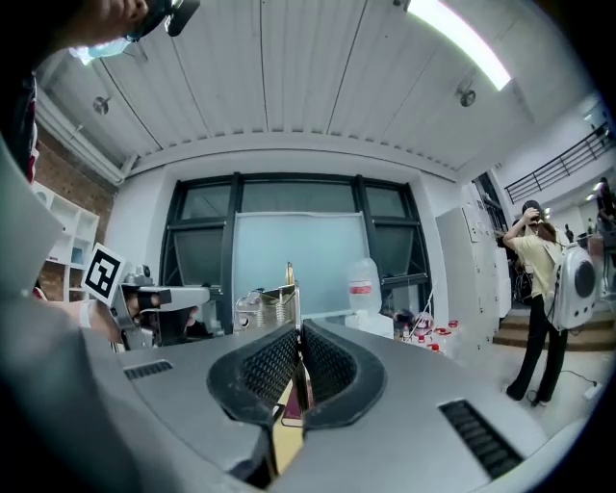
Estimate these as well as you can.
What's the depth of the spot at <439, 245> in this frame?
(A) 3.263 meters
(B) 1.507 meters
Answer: B
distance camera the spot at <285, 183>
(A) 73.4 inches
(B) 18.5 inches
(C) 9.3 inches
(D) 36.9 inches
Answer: A
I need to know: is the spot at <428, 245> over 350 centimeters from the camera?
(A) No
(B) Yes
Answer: A
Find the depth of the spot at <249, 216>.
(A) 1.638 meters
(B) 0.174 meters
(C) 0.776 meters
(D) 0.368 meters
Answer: A
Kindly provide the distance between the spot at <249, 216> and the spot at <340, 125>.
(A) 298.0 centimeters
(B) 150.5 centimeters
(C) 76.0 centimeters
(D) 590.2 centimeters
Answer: B
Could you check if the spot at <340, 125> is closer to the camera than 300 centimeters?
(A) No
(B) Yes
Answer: B
